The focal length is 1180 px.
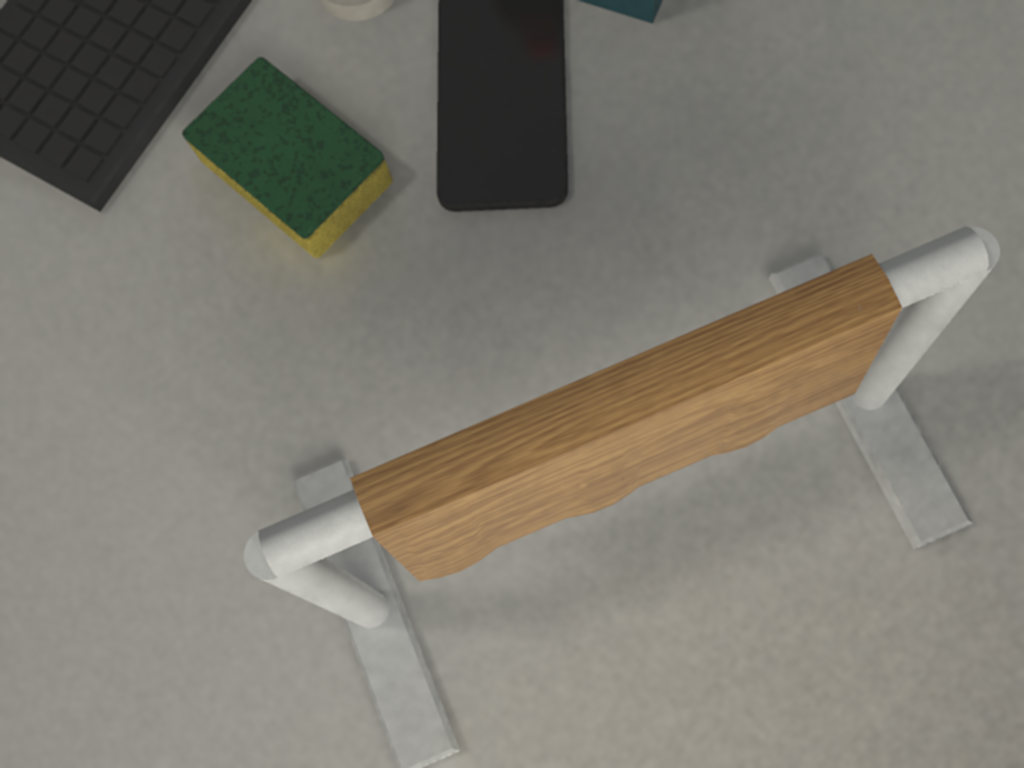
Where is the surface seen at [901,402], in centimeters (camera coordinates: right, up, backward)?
(19.9, -0.9, -60.0)

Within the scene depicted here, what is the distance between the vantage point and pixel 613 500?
0.49 metres

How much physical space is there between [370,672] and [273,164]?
0.28 m

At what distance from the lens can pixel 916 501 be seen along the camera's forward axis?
58.5 cm

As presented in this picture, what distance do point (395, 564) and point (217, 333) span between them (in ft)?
0.55

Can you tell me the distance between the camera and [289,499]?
2.046ft

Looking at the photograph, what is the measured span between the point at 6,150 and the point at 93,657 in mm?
298

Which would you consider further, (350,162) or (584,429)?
(350,162)

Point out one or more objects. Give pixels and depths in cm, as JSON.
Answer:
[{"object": "sponge", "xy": [289, 156], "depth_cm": 64.6}]

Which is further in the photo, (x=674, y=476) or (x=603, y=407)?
(x=674, y=476)

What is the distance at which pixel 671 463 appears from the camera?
485mm

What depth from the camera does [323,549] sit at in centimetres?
41.0

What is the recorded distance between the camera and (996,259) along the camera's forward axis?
0.43 m

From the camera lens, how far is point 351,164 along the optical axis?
641 millimetres

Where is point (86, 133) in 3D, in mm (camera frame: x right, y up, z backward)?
(-247, 145, -681)

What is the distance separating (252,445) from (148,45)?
25.2 centimetres

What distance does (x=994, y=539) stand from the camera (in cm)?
58.8

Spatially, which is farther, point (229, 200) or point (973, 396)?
point (229, 200)
